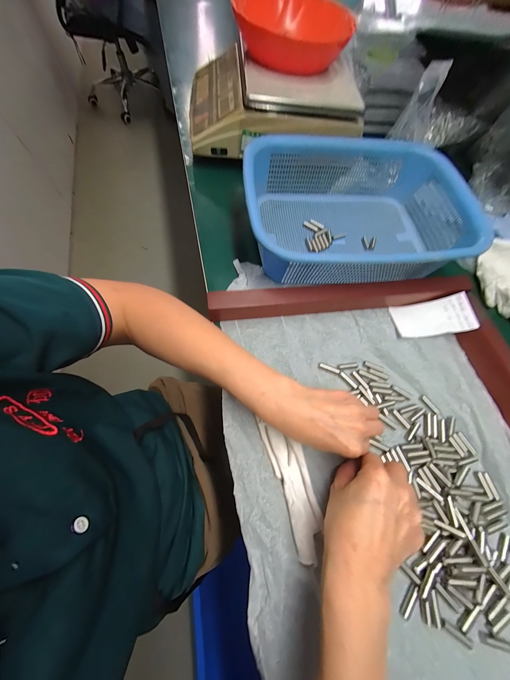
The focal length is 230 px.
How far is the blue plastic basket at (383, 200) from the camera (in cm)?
36.5
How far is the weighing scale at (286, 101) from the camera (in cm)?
47.4
